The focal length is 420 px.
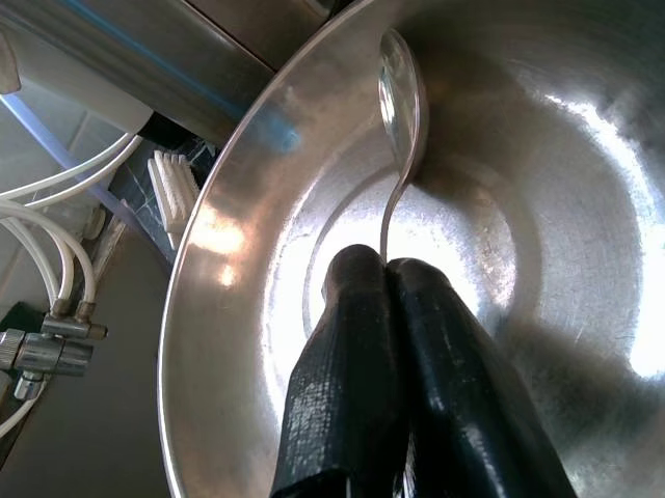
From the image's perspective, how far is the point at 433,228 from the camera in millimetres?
132

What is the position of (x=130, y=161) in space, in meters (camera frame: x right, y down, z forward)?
(-0.180, -0.076, 0.365)

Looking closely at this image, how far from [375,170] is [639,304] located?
3.74 inches

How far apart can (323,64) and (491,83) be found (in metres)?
0.07

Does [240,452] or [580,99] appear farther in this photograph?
[240,452]

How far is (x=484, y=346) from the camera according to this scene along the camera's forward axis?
6.2 centimetres

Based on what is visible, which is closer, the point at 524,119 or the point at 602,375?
the point at 602,375

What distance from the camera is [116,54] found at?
186 millimetres

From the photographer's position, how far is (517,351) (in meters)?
0.11

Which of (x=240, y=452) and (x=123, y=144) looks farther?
(x=123, y=144)

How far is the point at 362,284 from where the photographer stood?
2.96 inches

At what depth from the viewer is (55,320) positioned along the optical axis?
268 millimetres

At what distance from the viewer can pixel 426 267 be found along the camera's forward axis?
83 mm

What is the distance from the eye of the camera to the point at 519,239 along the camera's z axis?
115 millimetres

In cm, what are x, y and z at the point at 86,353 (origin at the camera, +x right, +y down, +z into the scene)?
(-16.8, 7.3, 28.0)

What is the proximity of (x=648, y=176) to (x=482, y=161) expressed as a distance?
44 millimetres

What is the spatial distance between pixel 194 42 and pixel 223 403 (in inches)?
6.17
